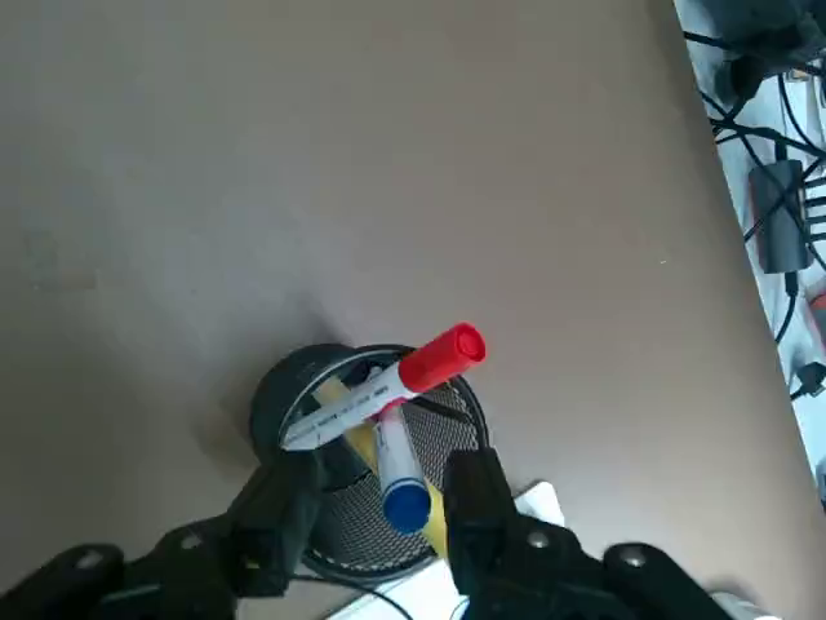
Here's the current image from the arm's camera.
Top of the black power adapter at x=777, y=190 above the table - 2.6 centimeters
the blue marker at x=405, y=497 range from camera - 15.3 centimeters
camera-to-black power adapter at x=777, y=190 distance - 41.6 centimeters
